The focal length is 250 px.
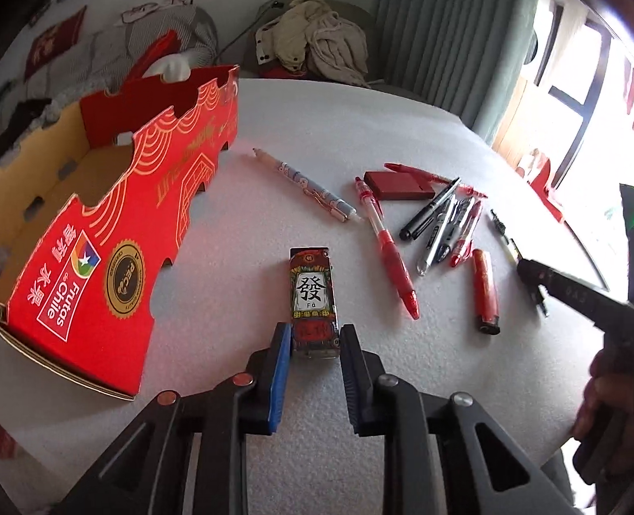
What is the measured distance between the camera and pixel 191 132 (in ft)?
0.45

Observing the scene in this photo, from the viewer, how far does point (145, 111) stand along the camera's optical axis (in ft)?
0.73

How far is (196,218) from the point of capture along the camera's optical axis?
0.570 ft

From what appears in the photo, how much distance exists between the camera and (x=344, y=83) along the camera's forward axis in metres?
0.93

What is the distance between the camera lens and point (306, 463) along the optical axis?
8.6cm

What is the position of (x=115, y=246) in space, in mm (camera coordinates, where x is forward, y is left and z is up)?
(77, 80, 6)

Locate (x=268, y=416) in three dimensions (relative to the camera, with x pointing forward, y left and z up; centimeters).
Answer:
(6.2, 1.4, -4.6)

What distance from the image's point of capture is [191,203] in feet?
0.60

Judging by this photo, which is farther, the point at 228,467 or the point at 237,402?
the point at 237,402

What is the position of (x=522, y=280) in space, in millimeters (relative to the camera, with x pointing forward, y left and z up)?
(186, -201, -19)

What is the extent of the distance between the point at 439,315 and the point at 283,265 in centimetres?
10.7

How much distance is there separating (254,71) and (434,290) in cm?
131.6

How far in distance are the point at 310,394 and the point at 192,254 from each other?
0.11 metres

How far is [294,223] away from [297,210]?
0.050 ft

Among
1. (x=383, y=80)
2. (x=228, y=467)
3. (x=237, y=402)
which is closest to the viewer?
(x=228, y=467)

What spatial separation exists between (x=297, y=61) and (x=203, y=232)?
1.16 m

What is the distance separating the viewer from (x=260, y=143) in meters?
0.26

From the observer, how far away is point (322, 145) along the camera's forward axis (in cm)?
27.5

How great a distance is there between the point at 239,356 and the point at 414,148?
13.70 inches

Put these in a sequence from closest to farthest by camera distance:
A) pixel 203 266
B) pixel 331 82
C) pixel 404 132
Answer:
pixel 203 266
pixel 404 132
pixel 331 82

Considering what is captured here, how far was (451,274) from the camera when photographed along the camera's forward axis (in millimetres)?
175

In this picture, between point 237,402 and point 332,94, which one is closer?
point 237,402

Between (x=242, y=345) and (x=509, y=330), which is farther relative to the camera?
(x=509, y=330)
